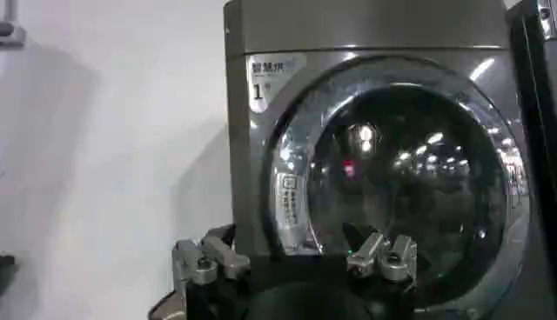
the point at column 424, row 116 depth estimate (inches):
25
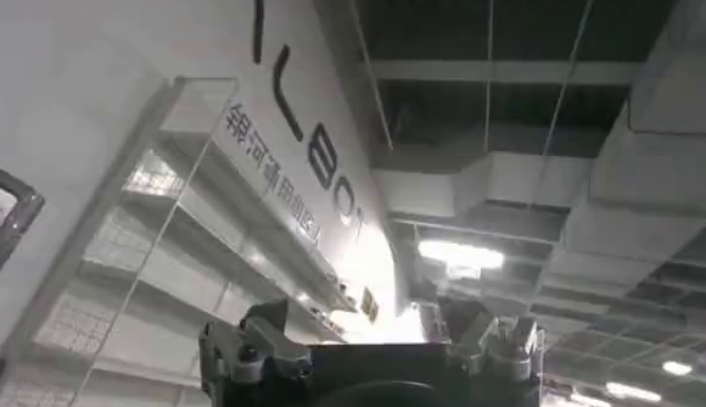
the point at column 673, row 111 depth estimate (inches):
134
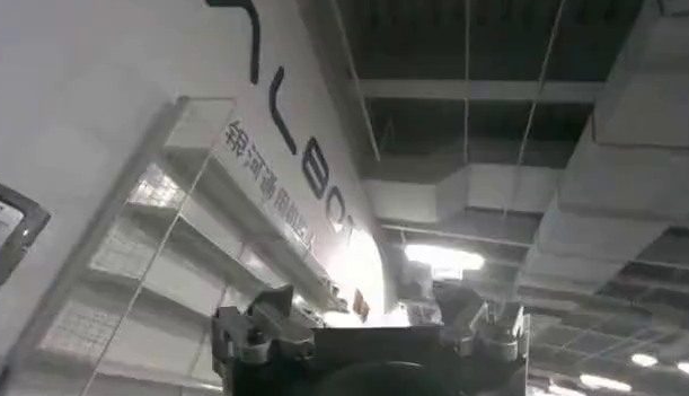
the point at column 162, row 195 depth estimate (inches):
73
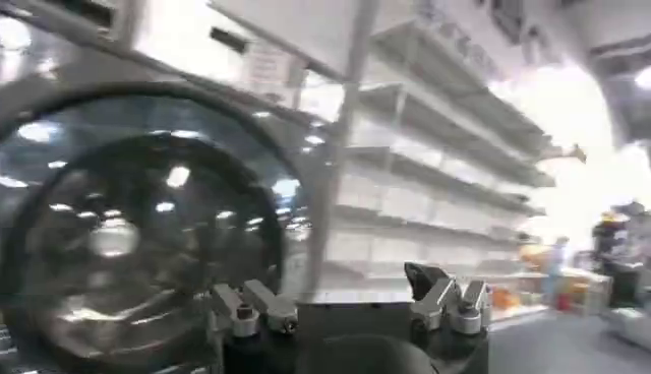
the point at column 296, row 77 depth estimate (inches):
26
